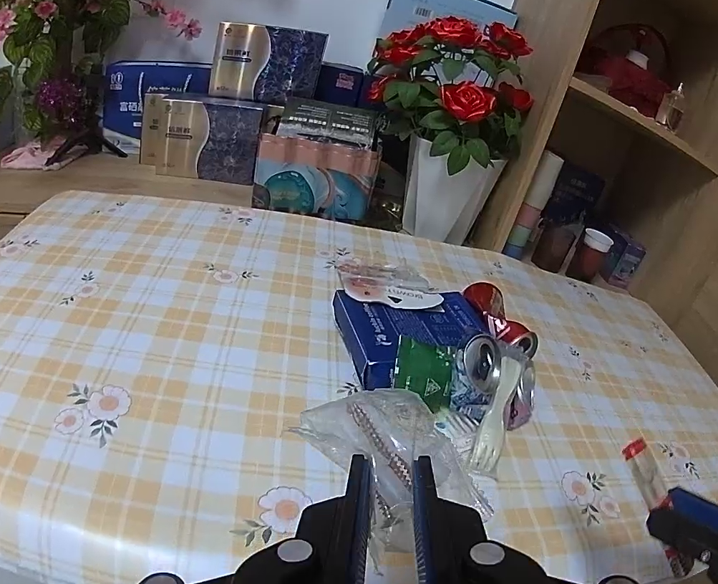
sensor-to-white plastic fork at (495, 415) distance (millimeters)	358
the green packet at (424, 372) depth value (millimeters)	361
Distance (the checked tablecloth at (105, 337), the green packet at (424, 372)) (millimeters)	301
camera depth of the spot at pixel (43, 468) (millimeters)	242
deeper of the checked tablecloth at (105, 337) and the spot at pixel (196, 531)	checked tablecloth at (105, 337)
range to the spot at pixel (451, 69) (millimeters)	578
distance from the spot at pixel (283, 352) to the white plastic fork at (495, 415) (millimeters)	205
the spot at pixel (98, 411) to the spot at pixel (495, 375) straight line (millimeters)	341
